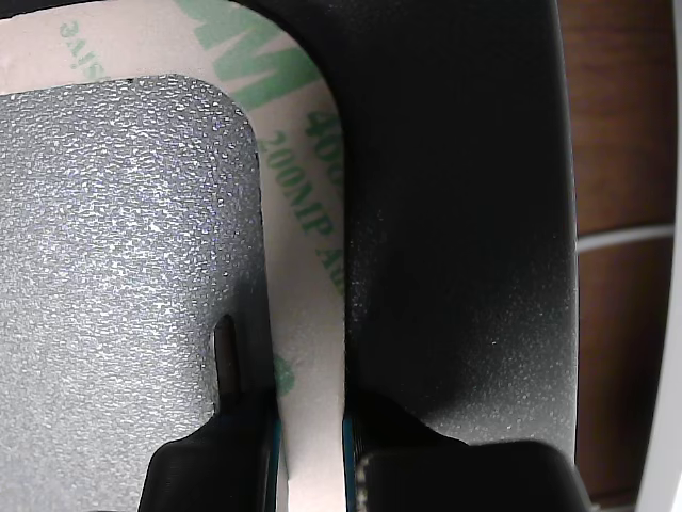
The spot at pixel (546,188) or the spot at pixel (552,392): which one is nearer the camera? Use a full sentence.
Between the spot at pixel (546,188) and the spot at pixel (552,392), the lens is nearest to the spot at pixel (546,188).

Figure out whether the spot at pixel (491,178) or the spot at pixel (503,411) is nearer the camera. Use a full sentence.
For the spot at pixel (503,411) versus the spot at pixel (491,178), closer to the camera is the spot at pixel (491,178).

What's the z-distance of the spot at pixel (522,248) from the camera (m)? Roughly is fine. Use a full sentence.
Measured from the camera, the spot at pixel (522,248) is 0.11 meters away.

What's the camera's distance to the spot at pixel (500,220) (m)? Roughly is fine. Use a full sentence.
Looking through the camera, the spot at pixel (500,220) is about 0.10 meters away.

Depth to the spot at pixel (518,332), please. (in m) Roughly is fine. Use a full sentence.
The spot at pixel (518,332) lies at roughly 0.12 meters from the camera.

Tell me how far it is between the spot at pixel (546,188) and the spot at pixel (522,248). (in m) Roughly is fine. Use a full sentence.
Going straight from the spot at pixel (546,188) to the spot at pixel (522,248) covers 0.01 meters.

